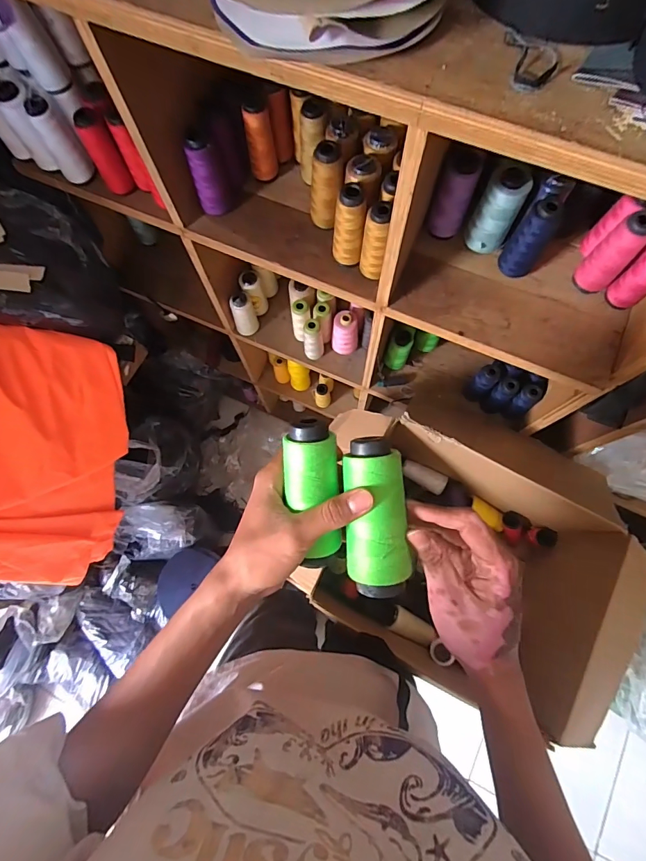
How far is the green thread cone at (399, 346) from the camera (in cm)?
85.6
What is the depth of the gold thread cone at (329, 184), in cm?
57.7
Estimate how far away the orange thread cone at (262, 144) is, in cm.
60.7
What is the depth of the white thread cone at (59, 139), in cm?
60.9
